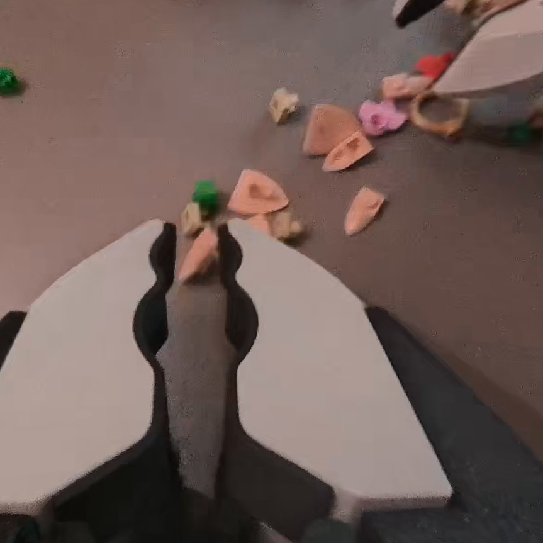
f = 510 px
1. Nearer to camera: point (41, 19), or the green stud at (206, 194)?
green stud at (206, 194)
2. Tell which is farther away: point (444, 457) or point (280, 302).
point (280, 302)
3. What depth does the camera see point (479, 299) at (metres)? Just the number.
0.162
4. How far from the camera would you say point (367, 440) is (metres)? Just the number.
0.074
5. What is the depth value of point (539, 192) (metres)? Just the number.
0.174
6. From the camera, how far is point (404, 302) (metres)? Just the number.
0.162
